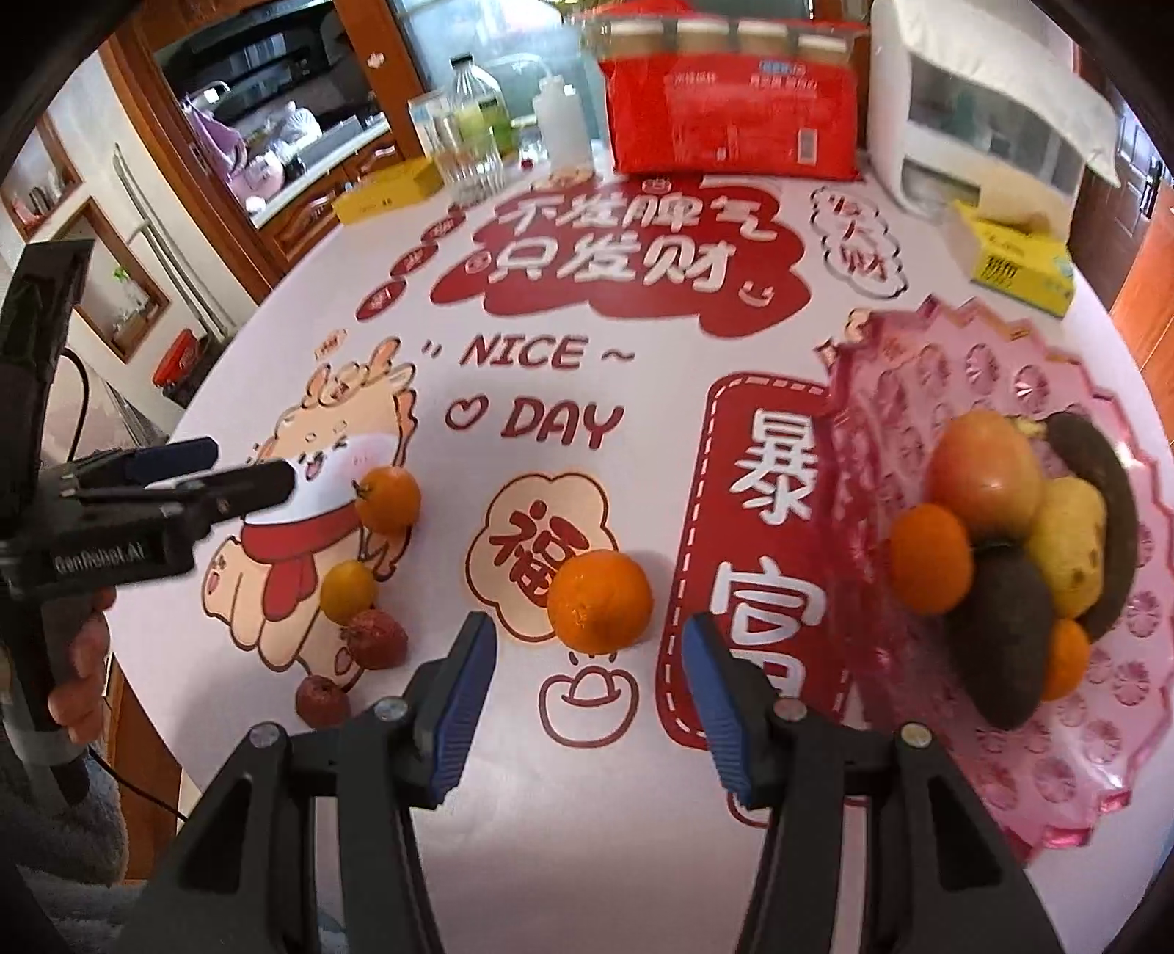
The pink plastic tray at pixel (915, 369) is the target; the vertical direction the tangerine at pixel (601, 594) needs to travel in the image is up.
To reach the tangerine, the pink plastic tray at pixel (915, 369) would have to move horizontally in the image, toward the left.
